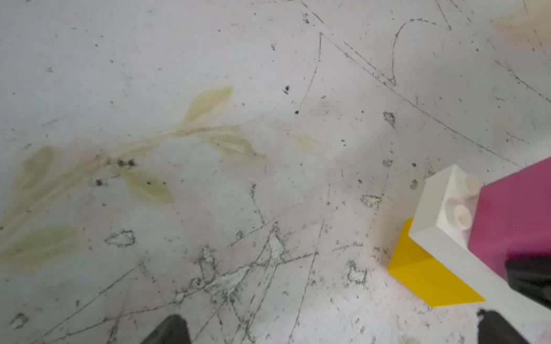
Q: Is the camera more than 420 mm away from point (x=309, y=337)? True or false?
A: false
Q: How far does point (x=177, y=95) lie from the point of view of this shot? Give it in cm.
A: 18.6 cm
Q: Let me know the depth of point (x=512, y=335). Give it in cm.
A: 7.9 cm
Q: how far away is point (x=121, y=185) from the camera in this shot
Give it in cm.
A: 17.3 cm
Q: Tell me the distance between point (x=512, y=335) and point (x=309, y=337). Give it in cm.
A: 11.1 cm
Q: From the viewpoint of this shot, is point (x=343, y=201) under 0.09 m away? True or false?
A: false
